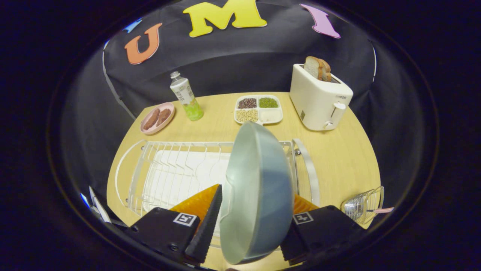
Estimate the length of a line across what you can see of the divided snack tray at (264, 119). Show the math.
Actual size ≈ 17.8 cm
Edges: (234, 109), (282, 109)
Size in pixels = 282 − 234 = 48 px
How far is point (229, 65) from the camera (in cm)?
45.7
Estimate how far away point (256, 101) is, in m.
0.471
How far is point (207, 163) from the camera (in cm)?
30.7
